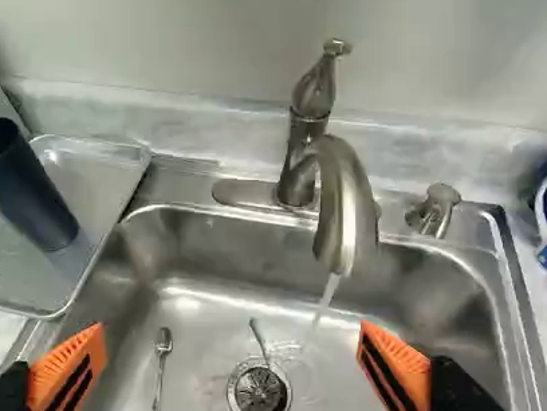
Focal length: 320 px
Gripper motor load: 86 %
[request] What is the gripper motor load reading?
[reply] 86 %
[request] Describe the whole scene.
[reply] A robot's orange and black gripper fingers reach over a stainless steel sink with a brushed metal faucet. Two metal utensils lie in the basin, one of them by the drain, while water runs from the spout. To the left, a dark cylindrical cup rests on a tray.
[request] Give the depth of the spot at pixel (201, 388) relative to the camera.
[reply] Around 19.9 inches.
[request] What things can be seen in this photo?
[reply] Sink, faucet, spoons, drain, tray, dark cup, sprayer, orange gripper fingers
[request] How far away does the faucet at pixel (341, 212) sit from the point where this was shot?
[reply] Around 10.0 inches.
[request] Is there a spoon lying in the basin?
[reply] Yes, there is.
